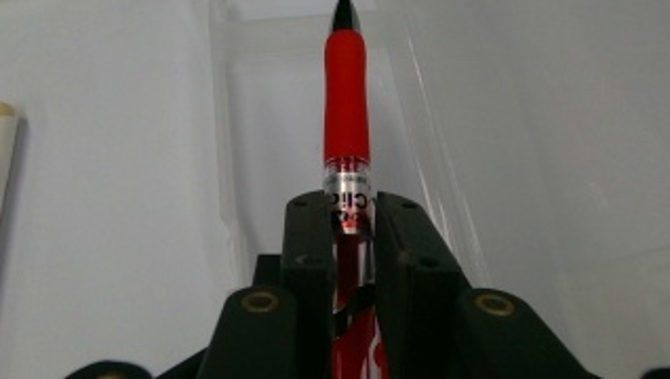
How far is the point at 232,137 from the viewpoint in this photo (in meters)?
0.167

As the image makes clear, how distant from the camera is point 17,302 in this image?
5.49 inches

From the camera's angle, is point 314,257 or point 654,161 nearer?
point 314,257

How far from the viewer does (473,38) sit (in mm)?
194

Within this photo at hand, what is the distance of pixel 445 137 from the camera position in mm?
175

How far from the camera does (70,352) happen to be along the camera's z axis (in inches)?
5.34

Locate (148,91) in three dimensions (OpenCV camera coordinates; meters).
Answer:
(-0.072, -0.038, 0.172)

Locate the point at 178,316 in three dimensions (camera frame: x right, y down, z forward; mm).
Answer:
(-50, 41, 143)

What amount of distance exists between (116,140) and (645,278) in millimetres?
193

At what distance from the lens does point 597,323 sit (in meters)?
0.155

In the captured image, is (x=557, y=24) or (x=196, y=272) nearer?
(x=196, y=272)

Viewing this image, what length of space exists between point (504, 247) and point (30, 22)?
204 millimetres

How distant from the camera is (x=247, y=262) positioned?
5.95 inches

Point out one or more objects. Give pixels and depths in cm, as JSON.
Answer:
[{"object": "red pen", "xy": [346, 102], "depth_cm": 10.8}]

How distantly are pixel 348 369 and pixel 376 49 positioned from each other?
136mm

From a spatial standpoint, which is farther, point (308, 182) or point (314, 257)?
point (308, 182)

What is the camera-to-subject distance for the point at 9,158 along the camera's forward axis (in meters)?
0.152
